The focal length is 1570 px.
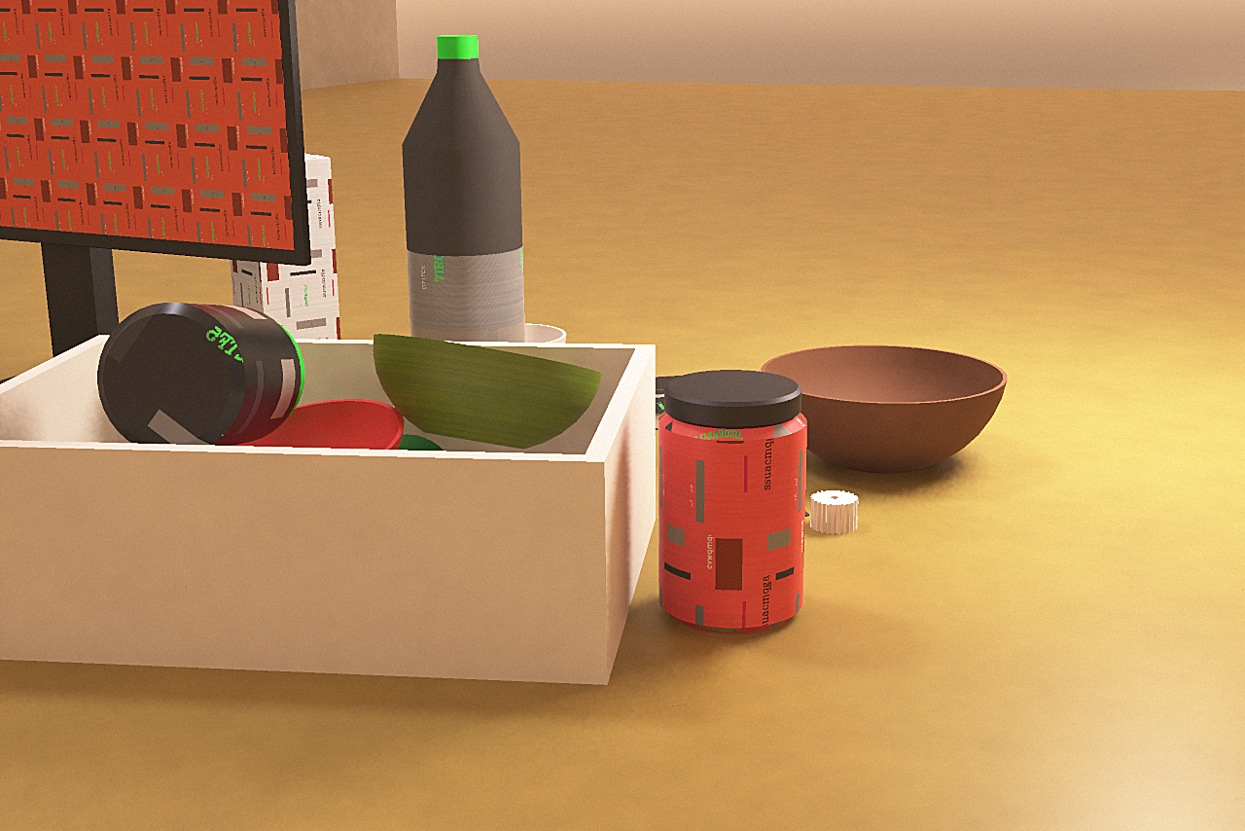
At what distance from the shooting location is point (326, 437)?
0.98 m

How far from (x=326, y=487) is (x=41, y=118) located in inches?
25.25

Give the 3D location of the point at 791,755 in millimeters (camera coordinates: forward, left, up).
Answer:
(734, -79, -159)

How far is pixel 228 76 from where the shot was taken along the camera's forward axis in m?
1.18

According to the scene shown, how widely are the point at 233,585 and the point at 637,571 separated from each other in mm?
248

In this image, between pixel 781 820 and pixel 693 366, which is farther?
pixel 693 366

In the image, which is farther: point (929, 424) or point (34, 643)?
point (929, 424)

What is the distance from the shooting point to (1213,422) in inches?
50.09

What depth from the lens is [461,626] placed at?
0.81 meters

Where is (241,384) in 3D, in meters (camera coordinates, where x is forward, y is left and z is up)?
(0.847, 0.205, 0.017)

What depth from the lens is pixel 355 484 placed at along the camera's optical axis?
0.80 metres

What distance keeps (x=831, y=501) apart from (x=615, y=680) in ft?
0.88

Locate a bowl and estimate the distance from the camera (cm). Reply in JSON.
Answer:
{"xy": [891, 424], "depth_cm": 109.2}

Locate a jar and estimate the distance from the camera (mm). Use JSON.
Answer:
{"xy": [198, 375], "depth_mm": 845}

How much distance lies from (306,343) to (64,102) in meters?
0.38

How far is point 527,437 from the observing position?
36.49 inches

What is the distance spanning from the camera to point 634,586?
36.71 inches

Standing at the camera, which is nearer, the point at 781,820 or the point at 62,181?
the point at 781,820

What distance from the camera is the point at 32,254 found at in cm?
212.4
